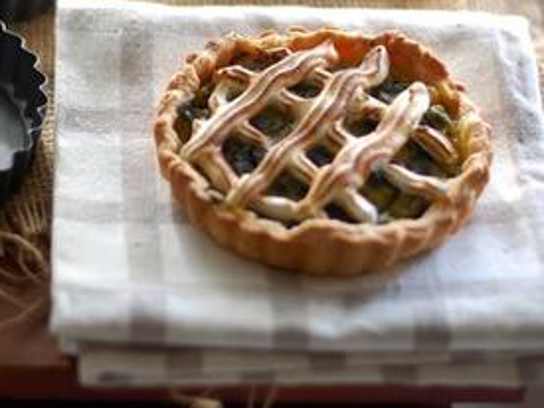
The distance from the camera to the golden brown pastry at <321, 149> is 70.0 cm.
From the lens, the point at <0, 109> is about 75.6 cm away.
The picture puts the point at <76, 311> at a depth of 66.1 cm.
